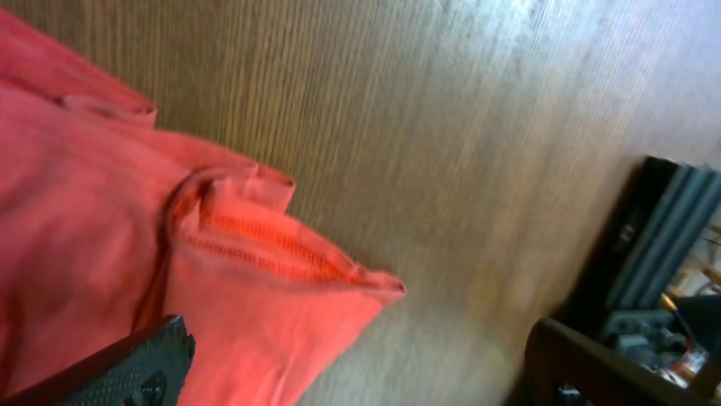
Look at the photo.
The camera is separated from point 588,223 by 239 mm.
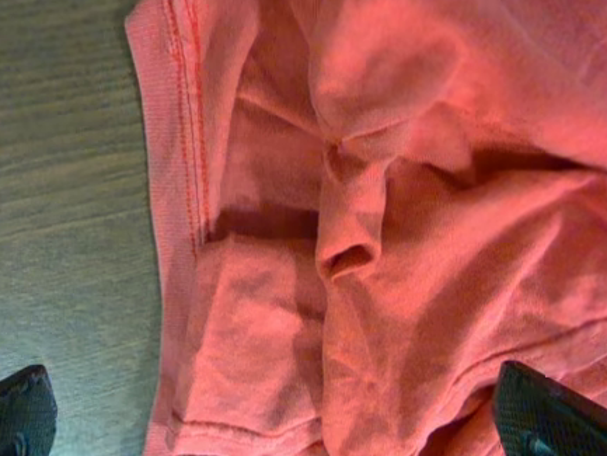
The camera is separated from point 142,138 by 162 mm.
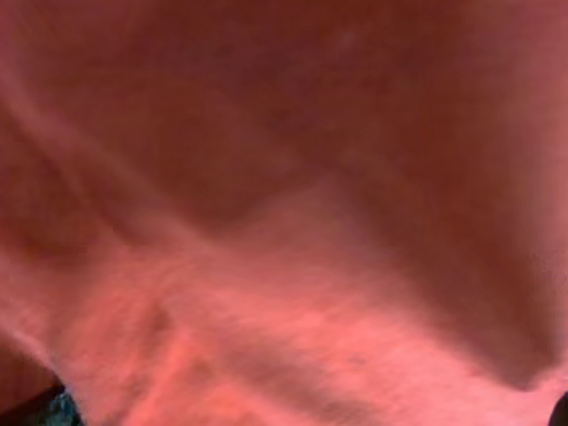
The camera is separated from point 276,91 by 87 mm.
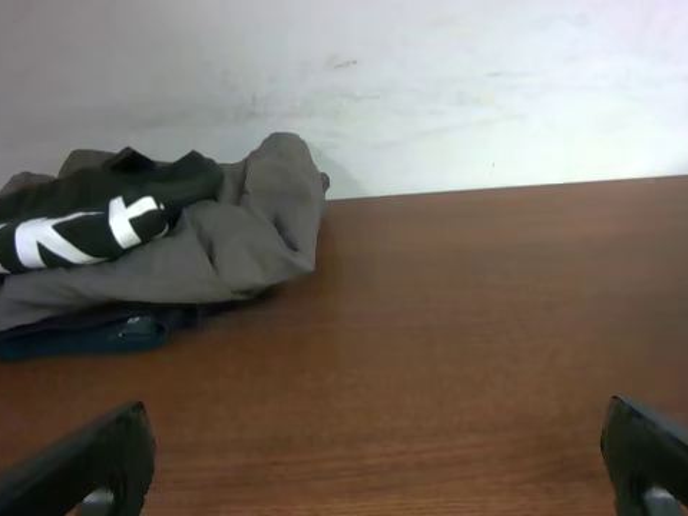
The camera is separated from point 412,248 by 495 mm.
